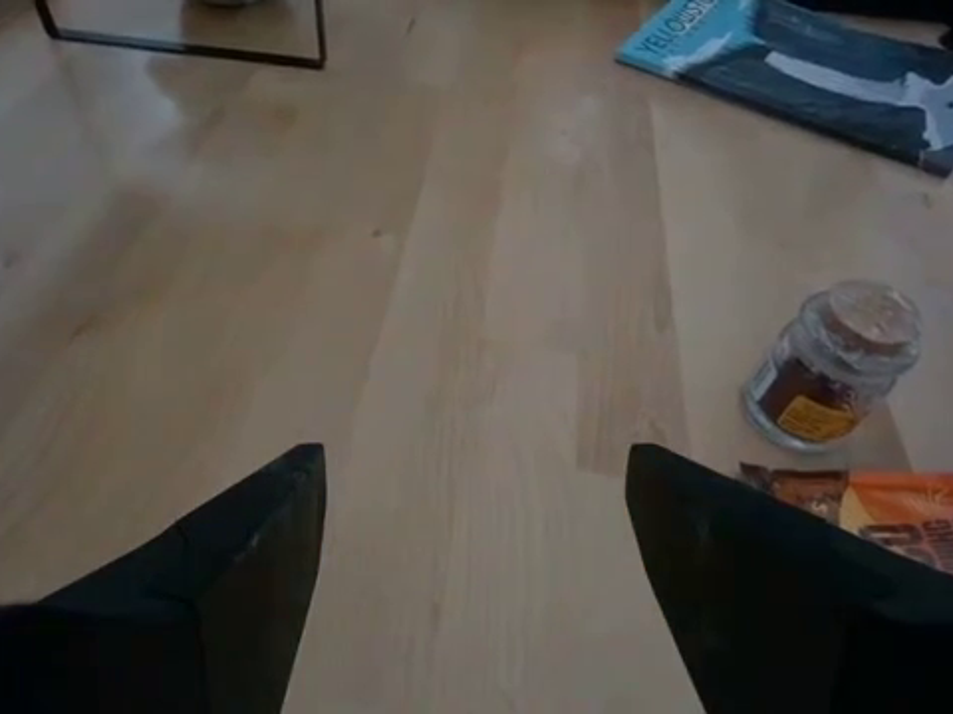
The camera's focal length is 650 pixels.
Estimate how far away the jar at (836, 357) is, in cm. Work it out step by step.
Physical span ≈ 6.7 cm
Endpoints: (765, 435), (897, 292)
Apparent span = √((897 − 765)² + (435 − 292)²) = 195 px
Distance from the camera = focal length × physical span ÷ apparent span = 650 × 6.7 ÷ 195 = 22.3 cm
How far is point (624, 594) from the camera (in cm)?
20.6
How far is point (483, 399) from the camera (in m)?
0.254
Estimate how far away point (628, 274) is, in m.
0.306
